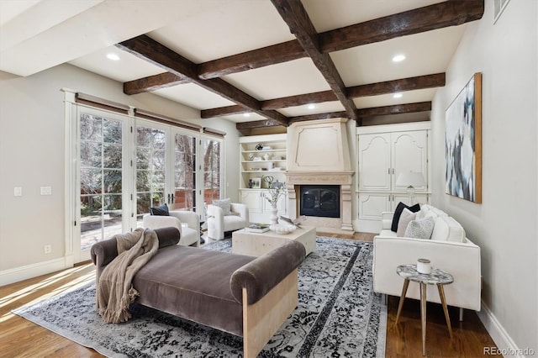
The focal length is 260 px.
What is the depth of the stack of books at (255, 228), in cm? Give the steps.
Edge pixels: (244, 228), (270, 228)
Real size ≈ 36.5 cm
Size in the image = 270 − 244 = 26 px
Distance from the camera = focal length × real size / size in the image = 260 × 36.5 / 26 = 365.0 cm
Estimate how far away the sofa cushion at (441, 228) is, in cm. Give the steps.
Edge pixels: (440, 215), (440, 240)
Real size ≈ 22.1 cm
Size in the image = 240 − 215 = 25 px
Distance from the camera = focal length × real size / size in the image = 260 × 22.1 / 25 = 229.8 cm
